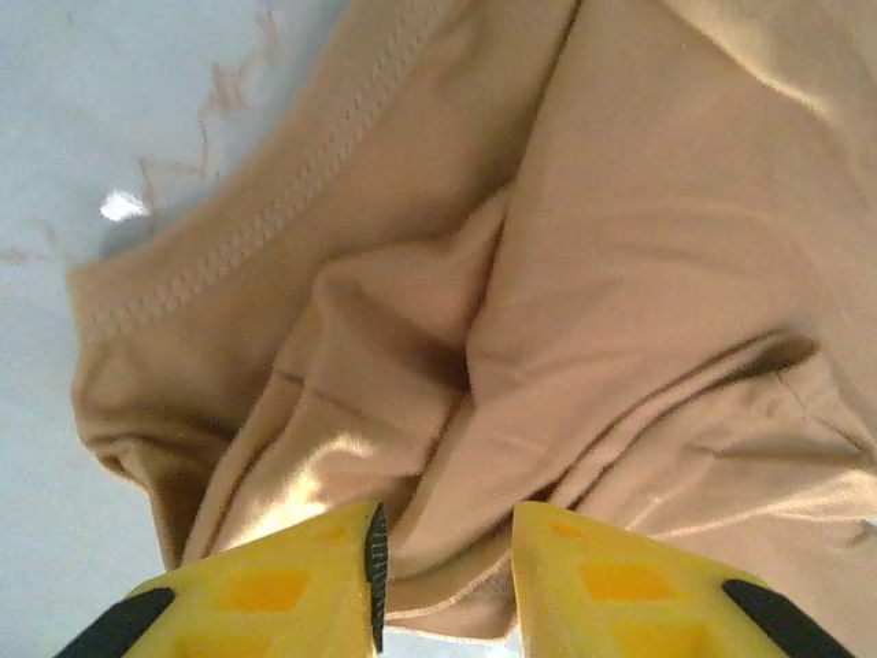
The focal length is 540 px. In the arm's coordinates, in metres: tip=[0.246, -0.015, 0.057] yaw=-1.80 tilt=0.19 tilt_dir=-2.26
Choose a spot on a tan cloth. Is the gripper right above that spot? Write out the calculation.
Tan cloth: at (546, 247)
Where the gripper would land: (426, 431)
Offset right in the picture ≈ 0.026 m
Offset up in the picture ≈ 0.037 m
Picture right, in the arm's axes = (cos(yaw), sin(yaw)) = (cos(-1.80), sin(-1.80)) = (-0.227, -0.974)
Picture up, in the arm's axes = (-sin(yaw), cos(yaw)) = (0.974, -0.227)
Move = offset right * picture right + offset up * picture up = 0.026 * (-0.227, -0.974) + 0.037 * (0.974, -0.227) = (0.030, -0.034) m
New position = tip + move = (0.246, -0.015) + (0.030, -0.034) = (0.276, -0.049) m
Distance to move = sqrt(0.030^2 + (-0.034)^2) = 0.045 m
Lined up (within 0.02 m)? 0.045 >= 0.02, so no
